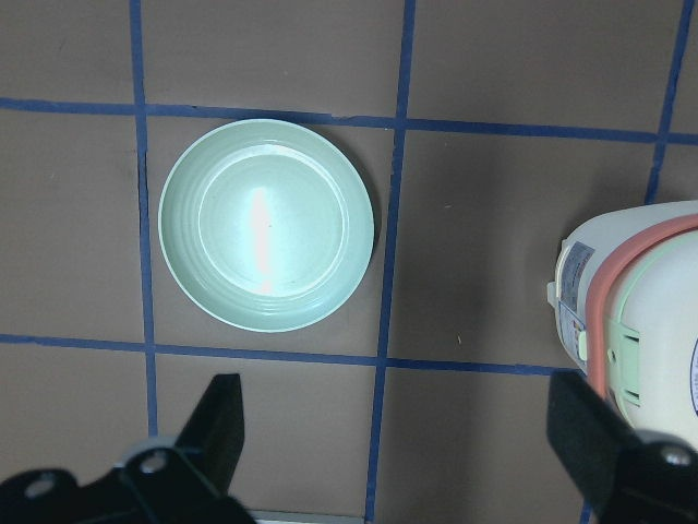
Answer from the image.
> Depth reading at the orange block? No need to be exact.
Orange block not found
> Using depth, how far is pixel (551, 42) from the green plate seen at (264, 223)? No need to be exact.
0.31 m
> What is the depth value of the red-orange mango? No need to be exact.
Not in frame
